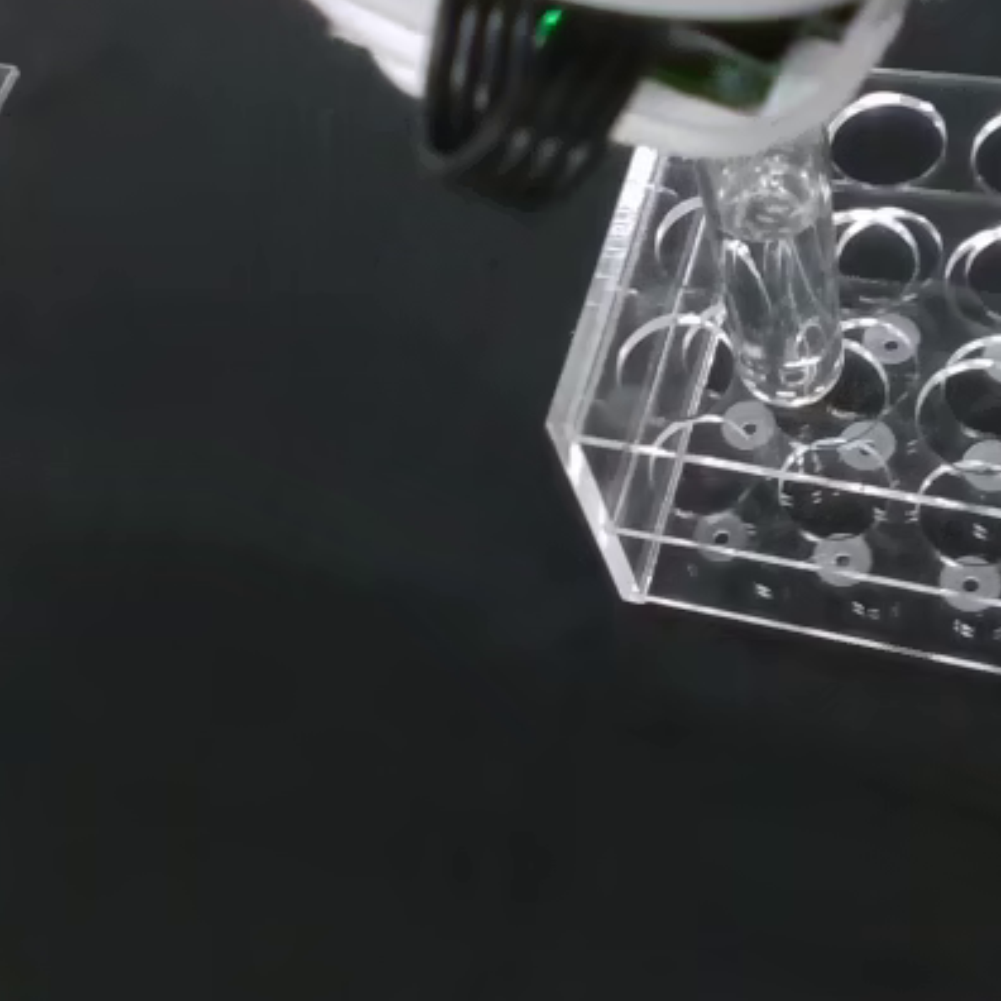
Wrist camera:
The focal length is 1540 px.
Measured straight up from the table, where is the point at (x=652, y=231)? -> About 2.6 inches
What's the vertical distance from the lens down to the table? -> About 11.2 inches
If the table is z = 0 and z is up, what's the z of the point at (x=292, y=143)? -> About 0.0 inches
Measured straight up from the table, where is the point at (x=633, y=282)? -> About 2.7 inches
